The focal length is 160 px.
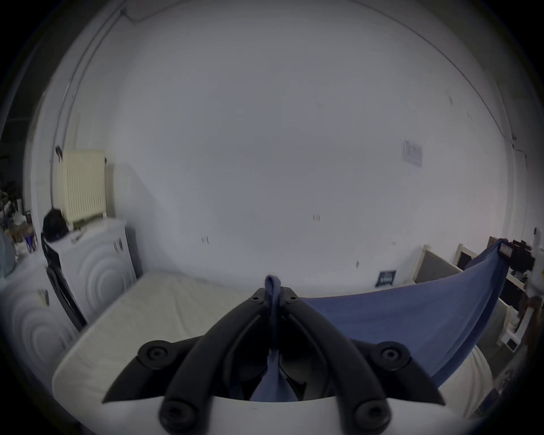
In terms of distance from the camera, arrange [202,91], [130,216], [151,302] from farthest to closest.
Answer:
[130,216] > [202,91] > [151,302]

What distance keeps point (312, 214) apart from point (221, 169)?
566mm

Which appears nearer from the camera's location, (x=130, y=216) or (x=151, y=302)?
(x=151, y=302)

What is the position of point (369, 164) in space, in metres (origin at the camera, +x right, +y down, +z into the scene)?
(0.572, -0.314, 0.809)

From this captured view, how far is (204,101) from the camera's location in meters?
0.738

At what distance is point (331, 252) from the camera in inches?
36.74

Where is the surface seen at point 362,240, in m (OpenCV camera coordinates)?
(0.569, 0.140, 0.915)

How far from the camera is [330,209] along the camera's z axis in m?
0.876

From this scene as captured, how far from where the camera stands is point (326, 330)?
2.33 inches

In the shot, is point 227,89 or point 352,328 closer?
point 352,328

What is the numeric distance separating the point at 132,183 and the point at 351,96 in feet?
5.142

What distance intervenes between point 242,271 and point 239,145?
749mm

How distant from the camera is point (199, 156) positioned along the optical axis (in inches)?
32.39

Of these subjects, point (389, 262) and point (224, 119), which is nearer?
point (224, 119)

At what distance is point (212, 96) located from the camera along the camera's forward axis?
2.392 feet

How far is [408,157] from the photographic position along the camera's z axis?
0.779 meters

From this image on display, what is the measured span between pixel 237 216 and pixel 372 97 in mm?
1136

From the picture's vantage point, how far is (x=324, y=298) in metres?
0.856

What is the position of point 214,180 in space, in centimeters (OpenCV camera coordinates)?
(-32.7, -21.1, 85.5)

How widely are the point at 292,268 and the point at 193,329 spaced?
65.2 cm

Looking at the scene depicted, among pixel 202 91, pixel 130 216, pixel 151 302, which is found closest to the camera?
pixel 151 302

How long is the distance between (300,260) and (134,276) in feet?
3.996

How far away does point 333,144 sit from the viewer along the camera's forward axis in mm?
792
